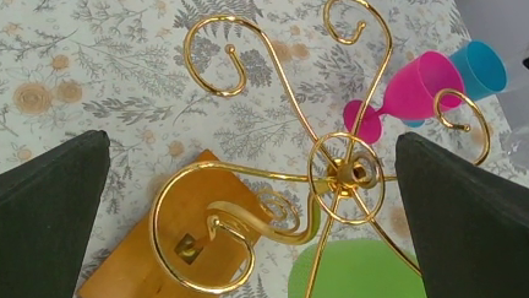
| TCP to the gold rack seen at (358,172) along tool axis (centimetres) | 6.0 |
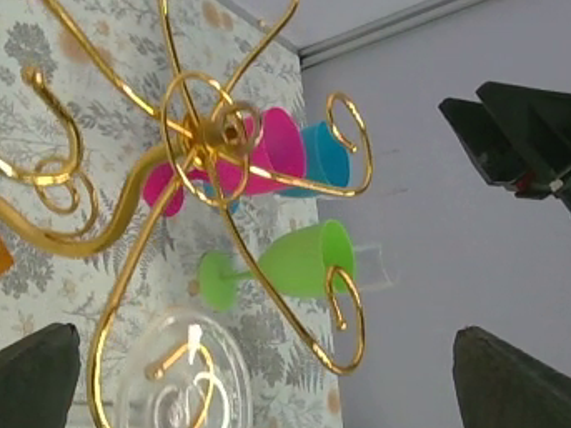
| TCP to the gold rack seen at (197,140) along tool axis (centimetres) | 12.1 |
